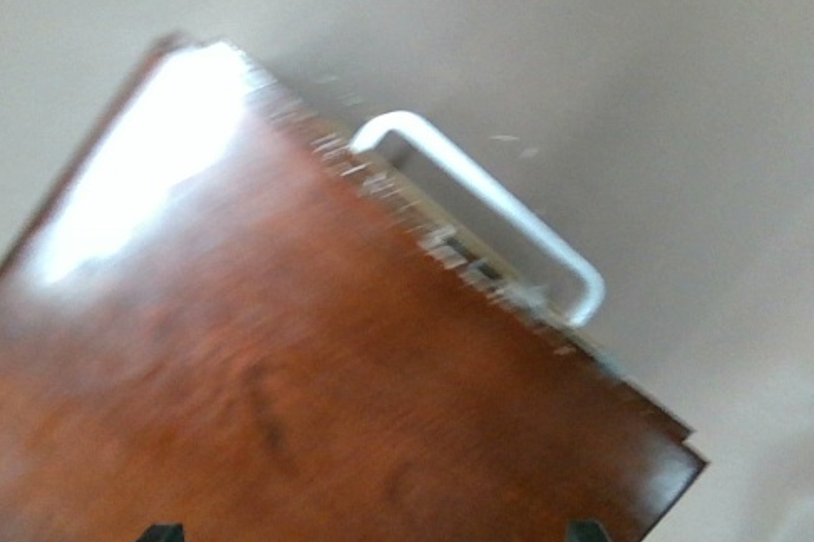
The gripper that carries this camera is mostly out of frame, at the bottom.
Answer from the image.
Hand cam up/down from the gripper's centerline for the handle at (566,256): up
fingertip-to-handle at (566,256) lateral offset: right by 0.133 m
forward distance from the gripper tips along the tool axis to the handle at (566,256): 0.376 m
